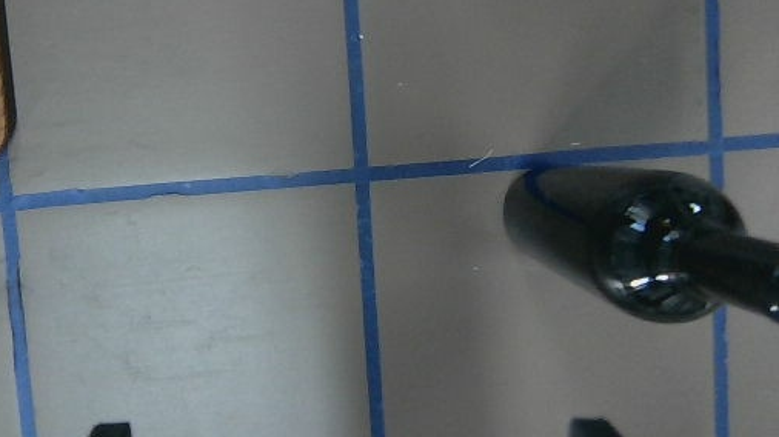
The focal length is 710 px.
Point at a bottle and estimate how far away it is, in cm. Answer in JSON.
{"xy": [653, 239], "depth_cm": 31.8}
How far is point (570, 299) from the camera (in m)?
0.491
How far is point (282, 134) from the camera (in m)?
0.482
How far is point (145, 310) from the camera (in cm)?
49.0
